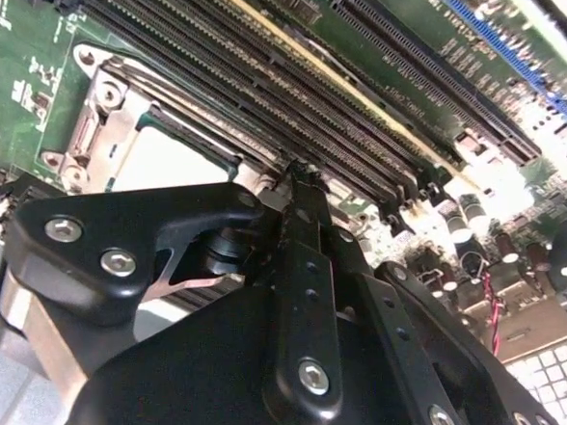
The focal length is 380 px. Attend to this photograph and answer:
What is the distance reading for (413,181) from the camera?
151 mm

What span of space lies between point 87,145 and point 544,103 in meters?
0.17

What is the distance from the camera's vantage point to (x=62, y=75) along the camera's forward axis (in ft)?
0.46

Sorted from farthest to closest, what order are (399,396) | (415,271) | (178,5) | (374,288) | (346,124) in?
1. (415,271)
2. (346,124)
3. (178,5)
4. (374,288)
5. (399,396)

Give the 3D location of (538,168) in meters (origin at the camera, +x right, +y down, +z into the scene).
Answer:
(0.098, -0.017, 0.148)

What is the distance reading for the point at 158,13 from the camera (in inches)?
4.73

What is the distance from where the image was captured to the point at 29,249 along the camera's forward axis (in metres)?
0.06

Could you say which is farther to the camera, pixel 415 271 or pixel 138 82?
pixel 415 271

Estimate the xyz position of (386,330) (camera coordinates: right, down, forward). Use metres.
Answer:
(0.021, 0.025, 0.080)

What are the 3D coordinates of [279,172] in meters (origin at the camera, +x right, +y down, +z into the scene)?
(-0.002, -0.016, 0.157)

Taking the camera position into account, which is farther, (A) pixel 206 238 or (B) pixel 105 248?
(A) pixel 206 238

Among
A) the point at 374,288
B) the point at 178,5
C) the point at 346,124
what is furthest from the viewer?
the point at 346,124

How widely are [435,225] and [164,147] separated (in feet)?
0.39

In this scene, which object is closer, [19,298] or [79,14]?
[19,298]

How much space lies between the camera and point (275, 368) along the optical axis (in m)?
0.06

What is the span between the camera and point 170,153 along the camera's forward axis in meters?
0.15

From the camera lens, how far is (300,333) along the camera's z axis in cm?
7.0

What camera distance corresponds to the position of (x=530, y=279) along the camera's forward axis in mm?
171

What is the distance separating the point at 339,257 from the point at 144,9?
9.9 centimetres

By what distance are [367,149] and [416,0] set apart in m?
0.05

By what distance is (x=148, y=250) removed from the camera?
0.249 ft

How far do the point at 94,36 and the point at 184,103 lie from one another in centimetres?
3.7

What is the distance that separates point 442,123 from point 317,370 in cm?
10.8
